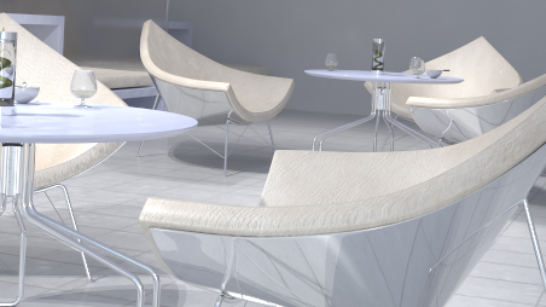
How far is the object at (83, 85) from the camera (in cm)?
270.2
